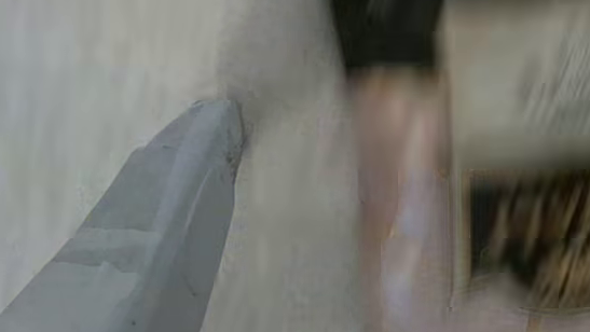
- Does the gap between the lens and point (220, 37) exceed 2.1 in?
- yes
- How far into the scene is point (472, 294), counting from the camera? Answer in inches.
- 5.1 in
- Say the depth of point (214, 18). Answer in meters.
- 0.118 m
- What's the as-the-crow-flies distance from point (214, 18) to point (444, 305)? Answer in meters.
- 0.066 m
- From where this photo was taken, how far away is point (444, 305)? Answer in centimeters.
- 13.1 cm
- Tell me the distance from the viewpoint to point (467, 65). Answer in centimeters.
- 11.3 cm
